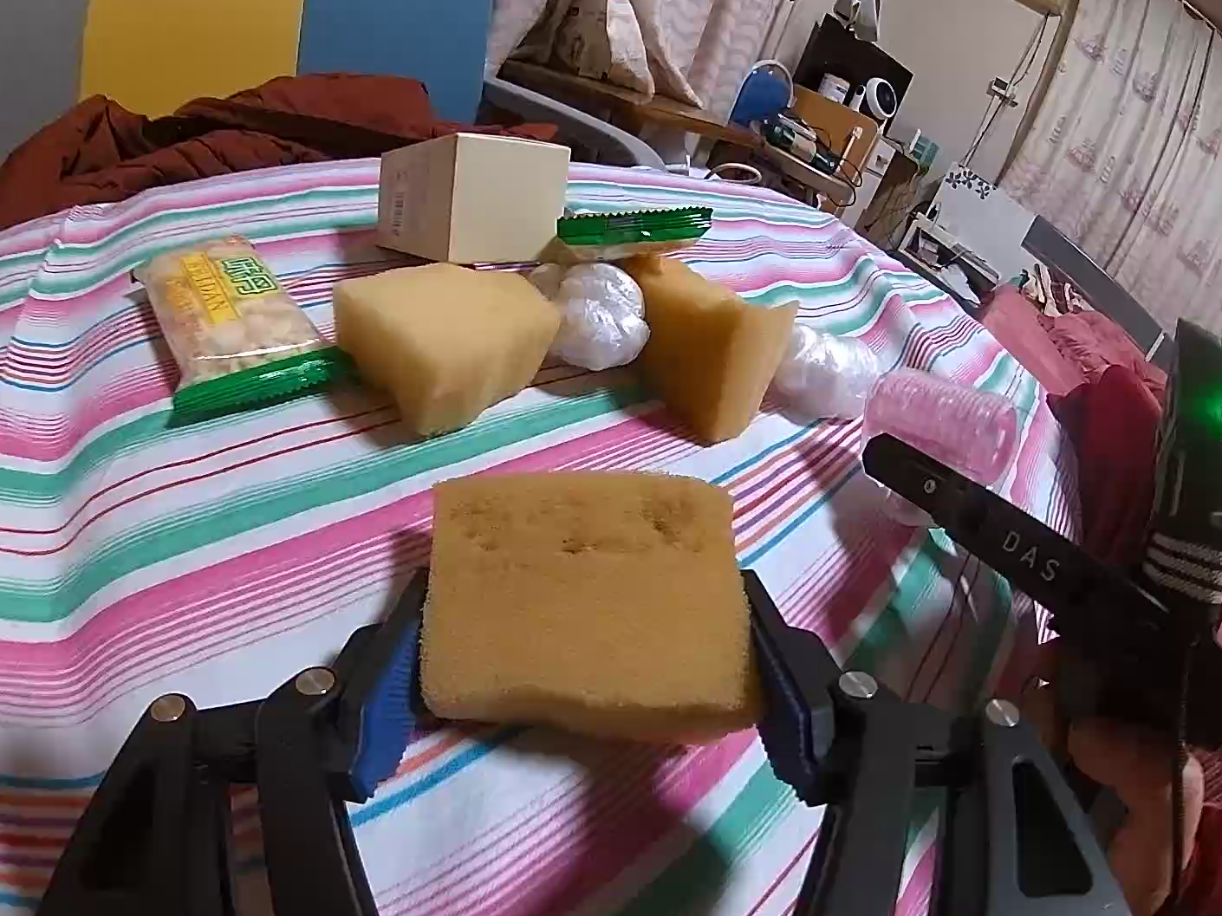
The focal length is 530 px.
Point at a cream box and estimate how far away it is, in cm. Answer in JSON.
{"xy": [474, 198], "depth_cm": 17.9}
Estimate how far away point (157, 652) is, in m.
0.087
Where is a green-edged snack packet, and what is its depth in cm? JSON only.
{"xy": [227, 328], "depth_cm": 14.4}
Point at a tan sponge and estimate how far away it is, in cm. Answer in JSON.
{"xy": [584, 593], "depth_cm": 9.7}
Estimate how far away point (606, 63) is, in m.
1.012
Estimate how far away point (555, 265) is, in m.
0.203
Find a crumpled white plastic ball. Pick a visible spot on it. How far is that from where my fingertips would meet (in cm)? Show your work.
Where the fingertips would meet: pixel (582, 573), depth ~ 13.1 cm
Crumpled white plastic ball: pixel (601, 314), depth ~ 18.9 cm
Forward = object depth - fingertip depth = 18.9 - 13.1 = 5.8 cm
Right of the fingertips ~ 0.7 cm
Down from the fingertips ~ -7.8 cm
Distance = sqrt(forward**2 + right**2 + down**2) = sqrt(5.8**2 + 0.7**2 + (-7.8)**2) = 9.7 cm
